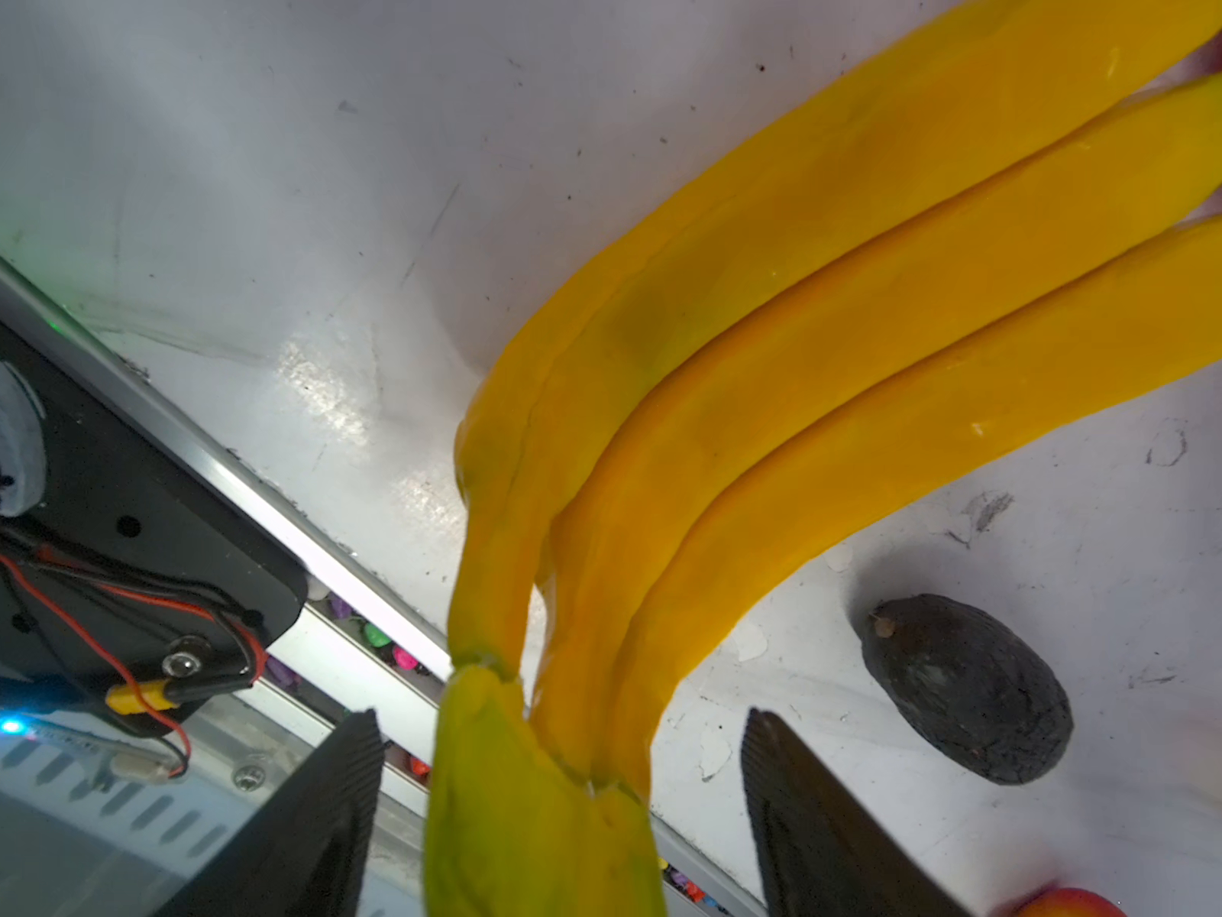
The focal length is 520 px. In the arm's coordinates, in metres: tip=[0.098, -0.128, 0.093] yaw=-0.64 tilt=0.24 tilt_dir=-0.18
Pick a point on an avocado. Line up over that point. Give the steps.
Avocado: at (968, 682)
Going straight down, the gripper lands at: (506, 528)
Gap right in the picture ≈ 0.151 m
Gap up in the picture ≈ -0.051 m
Picture right, in the arm's axes = (cos(yaw), sin(yaw)) = (cos(-0.64), sin(-0.64)) = (0.802, -0.597)
Picture up, in the arm's axes = (-sin(yaw), cos(yaw)) = (0.597, 0.802)
Move = gap right × picture right + gap up × picture up = 0.151 × (0.802, -0.597) + (-0.051) × (0.597, 0.802) = (0.091, -0.131) m
New position = tip + move = (0.098, -0.128) + (0.091, -0.131) = (0.189, -0.259) m
Distance to move = √(0.091² + (-0.131)²) = 0.160 m
Already lined up (within 0.02 m)? 0.160 ≥ 0.02, so no
